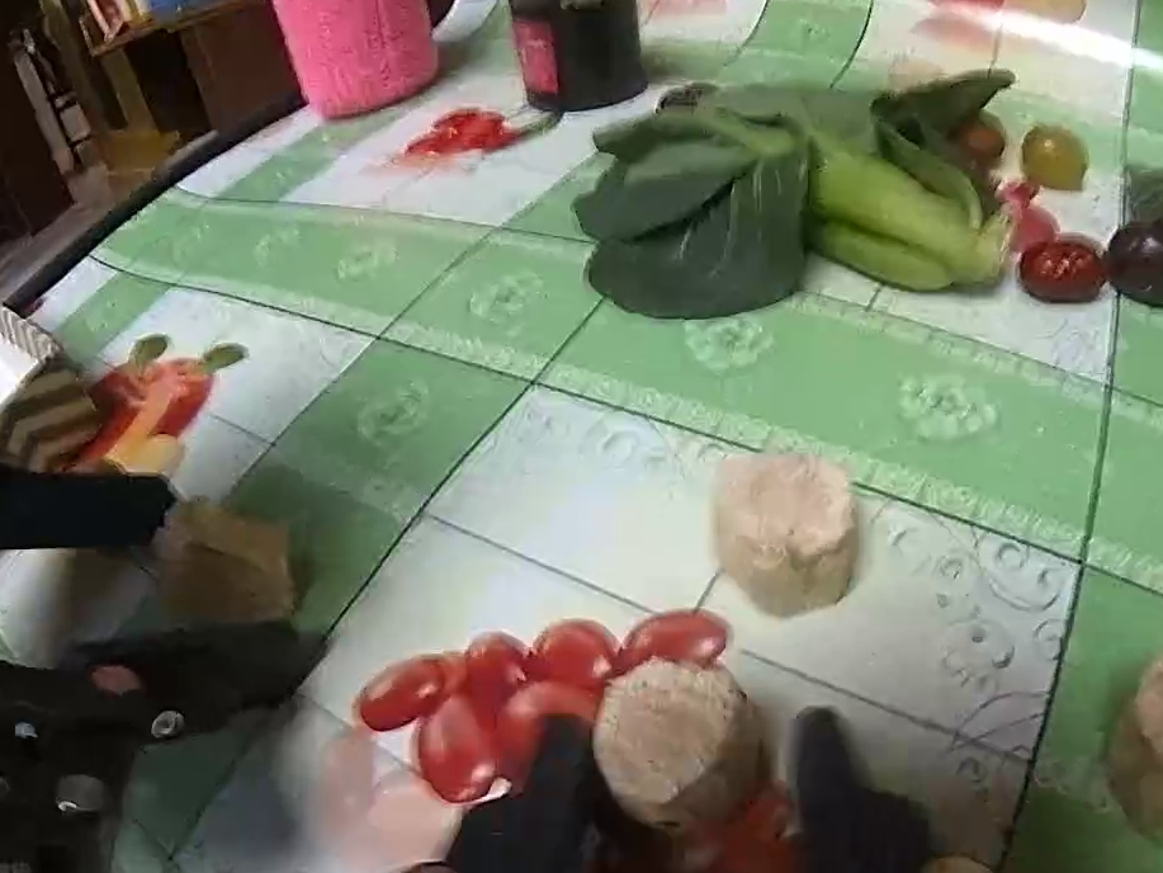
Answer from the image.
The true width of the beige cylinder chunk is 3cm.
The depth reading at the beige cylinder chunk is 11cm.
